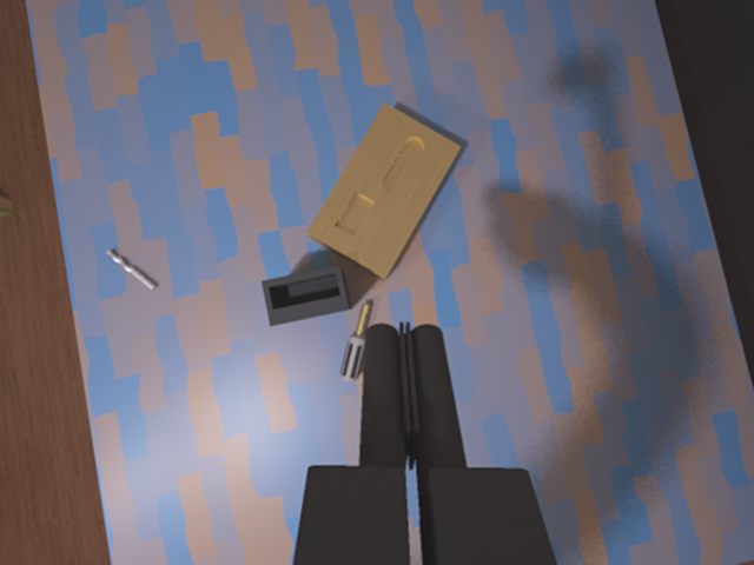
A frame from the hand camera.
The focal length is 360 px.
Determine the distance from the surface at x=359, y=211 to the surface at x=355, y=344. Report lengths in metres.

0.136 m

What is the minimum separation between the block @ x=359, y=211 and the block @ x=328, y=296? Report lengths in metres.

0.012 m

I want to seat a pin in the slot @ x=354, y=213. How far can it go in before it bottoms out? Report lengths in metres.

0.010 m

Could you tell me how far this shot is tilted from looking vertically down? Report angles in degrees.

4 deg

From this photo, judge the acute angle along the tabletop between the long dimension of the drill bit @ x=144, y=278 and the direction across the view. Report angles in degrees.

39 deg

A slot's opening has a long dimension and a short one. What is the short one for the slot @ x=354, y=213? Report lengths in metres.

0.022 m

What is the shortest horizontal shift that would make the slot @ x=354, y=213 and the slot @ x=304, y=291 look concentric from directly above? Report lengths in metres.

0.089 m

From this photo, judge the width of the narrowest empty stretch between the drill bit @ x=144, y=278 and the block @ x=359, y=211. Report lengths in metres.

0.170 m

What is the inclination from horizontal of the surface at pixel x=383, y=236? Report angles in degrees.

0 deg

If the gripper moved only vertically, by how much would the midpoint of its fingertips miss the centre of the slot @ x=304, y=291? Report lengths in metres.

0.071 m

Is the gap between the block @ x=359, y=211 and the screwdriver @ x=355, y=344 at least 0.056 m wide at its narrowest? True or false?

False

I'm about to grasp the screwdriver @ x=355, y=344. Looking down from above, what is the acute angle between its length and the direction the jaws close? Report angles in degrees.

77 deg

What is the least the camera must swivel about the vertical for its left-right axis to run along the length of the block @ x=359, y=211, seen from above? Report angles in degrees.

60 deg

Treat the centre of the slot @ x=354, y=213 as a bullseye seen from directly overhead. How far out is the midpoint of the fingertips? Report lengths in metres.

0.107 m

